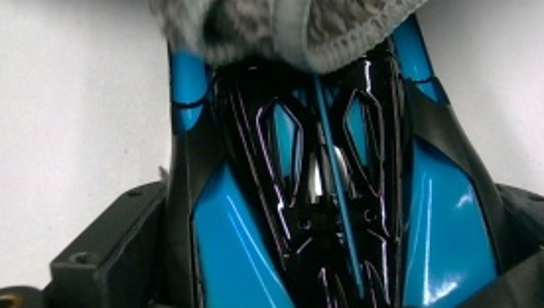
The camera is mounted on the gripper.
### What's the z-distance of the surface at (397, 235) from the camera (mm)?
71 mm

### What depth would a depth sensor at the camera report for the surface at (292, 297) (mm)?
68 mm

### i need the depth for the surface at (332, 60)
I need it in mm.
79 mm

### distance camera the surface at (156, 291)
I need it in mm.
76 mm

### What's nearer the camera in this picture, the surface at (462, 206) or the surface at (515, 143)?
the surface at (462, 206)

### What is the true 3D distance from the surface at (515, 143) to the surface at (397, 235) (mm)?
68 mm

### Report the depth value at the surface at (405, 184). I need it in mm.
75 mm

